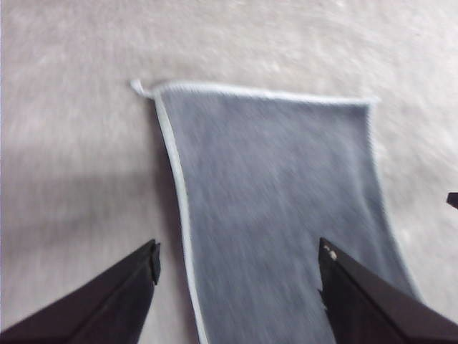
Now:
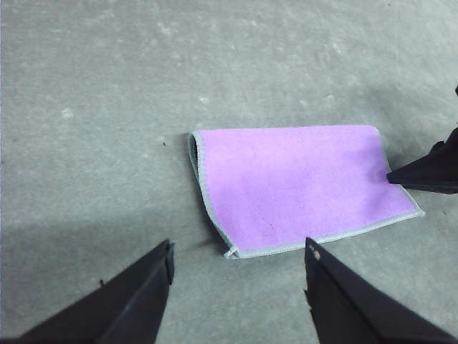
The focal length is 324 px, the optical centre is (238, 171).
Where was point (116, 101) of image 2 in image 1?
[59, 242]
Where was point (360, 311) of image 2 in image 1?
on the gripper
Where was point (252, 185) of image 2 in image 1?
out of view
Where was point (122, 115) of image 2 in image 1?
[69, 271]
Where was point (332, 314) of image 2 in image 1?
on the gripper
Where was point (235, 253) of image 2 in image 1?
out of view
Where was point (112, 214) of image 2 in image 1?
out of view
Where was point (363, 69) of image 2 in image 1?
[392, 132]
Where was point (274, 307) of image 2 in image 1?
out of view
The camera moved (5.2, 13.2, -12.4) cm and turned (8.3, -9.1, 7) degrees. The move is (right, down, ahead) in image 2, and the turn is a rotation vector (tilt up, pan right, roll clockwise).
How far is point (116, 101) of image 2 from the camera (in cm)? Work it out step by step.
Match in image 1: (59, 242)
Lens distortion: small
Without the rotation = (59, 242) rotated by (-8.3, 9.1, -7) degrees = (127, 304)
Shift in y = 304 - 101 = 203 px
Pixels from centre = 304 - 171 = 133 px
Depth = (focal length · move down - pixels from centre · move ahead) / shift = (324 · 13.2 - 133 · (-12.4)) / 203 = (4276.8 - (-1649.2)) / 203 = 5926 / 203 = 29.2 cm
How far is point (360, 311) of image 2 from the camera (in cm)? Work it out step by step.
Match in image 1: it moves with the camera, so can't triangulate
Depth by eye ≈ 8.1 cm
